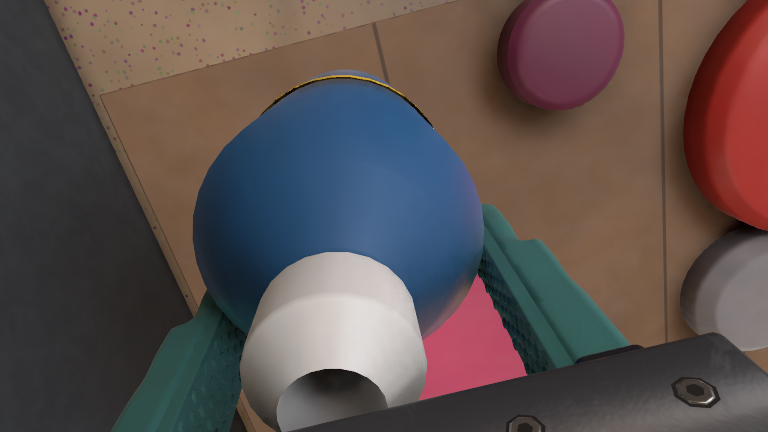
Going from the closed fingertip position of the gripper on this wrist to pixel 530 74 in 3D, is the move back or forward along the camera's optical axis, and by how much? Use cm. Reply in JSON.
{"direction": "forward", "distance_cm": 22.6}

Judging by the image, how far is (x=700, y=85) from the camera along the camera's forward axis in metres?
0.42

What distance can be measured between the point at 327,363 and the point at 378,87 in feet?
0.38

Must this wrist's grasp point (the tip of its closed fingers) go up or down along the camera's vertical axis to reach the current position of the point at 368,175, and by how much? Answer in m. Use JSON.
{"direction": "up", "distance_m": 0.024}

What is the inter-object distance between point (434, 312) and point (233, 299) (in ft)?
0.15

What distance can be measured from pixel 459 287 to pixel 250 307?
0.05 m

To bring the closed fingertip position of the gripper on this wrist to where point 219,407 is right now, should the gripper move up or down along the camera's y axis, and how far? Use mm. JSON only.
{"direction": "down", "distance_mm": 31}

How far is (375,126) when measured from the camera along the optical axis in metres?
0.10

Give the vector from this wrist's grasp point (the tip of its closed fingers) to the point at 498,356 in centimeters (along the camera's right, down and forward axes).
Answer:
(13.0, 13.4, 33.0)

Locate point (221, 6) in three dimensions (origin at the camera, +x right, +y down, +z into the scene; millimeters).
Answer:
(-392, -506, 1094)

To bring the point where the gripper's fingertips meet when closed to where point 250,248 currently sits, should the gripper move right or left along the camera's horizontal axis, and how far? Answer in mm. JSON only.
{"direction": "left", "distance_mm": 20}

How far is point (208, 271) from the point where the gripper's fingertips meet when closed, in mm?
53

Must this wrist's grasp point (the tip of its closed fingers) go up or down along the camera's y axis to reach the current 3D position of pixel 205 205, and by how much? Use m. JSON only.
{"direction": "up", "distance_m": 0.018}

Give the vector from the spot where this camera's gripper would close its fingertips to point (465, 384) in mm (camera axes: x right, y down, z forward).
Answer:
(96, 168, 341)

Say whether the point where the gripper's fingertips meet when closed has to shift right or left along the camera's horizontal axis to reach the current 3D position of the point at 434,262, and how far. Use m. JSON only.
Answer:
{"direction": "right", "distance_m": 0.019}

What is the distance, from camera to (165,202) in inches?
17.14

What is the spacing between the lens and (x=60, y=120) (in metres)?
1.02

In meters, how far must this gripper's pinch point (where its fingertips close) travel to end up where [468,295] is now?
0.32

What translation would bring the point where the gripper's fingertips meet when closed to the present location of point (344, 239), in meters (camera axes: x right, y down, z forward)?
(0.000, -0.011, -0.065)

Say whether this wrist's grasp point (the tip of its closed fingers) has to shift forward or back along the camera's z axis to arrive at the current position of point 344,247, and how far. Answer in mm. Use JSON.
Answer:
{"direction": "back", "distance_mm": 66}
